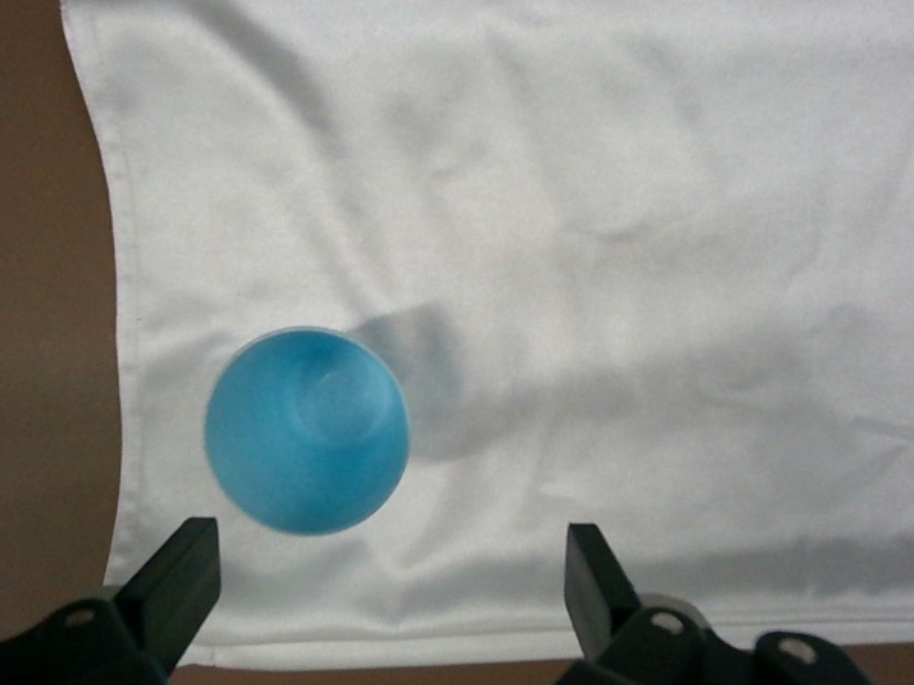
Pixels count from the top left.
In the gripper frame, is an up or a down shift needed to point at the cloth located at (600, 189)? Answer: Go up.
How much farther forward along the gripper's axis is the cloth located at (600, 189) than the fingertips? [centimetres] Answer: Something like 13.7 cm.
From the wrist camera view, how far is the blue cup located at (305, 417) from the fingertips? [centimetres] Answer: Estimated at 12.8 cm.
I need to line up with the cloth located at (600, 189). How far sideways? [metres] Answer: Around 0.094 m to the right.
